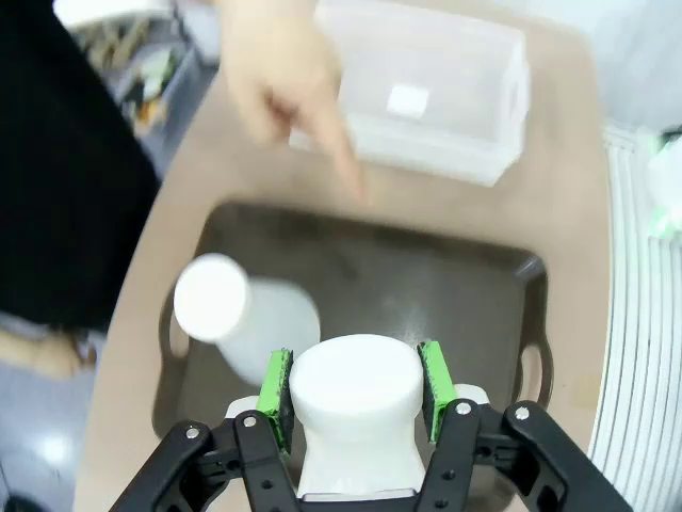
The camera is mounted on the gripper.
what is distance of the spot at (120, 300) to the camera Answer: 440 millimeters.
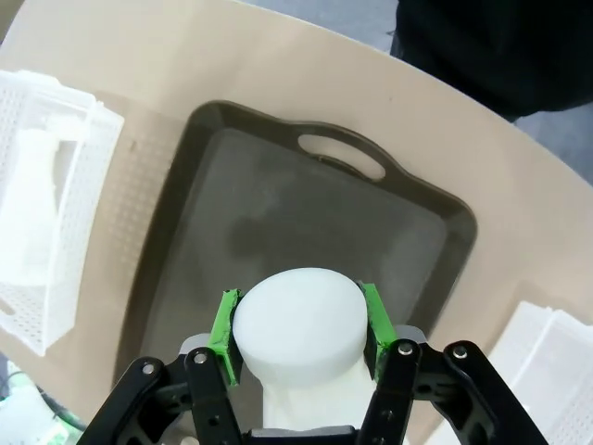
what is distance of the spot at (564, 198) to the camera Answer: 294 millimeters.
